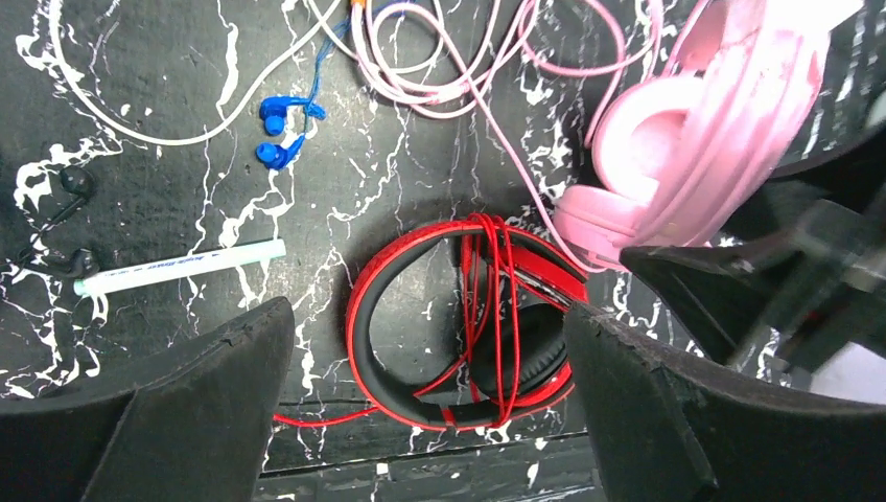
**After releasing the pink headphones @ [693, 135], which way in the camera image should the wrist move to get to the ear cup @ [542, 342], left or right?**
left

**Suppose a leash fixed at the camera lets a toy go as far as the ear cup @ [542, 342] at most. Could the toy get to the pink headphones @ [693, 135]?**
yes

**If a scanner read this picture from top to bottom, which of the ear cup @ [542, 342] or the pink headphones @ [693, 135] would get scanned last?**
the ear cup

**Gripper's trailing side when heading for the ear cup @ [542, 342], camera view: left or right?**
left

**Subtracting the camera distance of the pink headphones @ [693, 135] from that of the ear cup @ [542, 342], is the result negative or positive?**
positive

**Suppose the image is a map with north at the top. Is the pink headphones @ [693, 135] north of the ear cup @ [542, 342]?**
yes

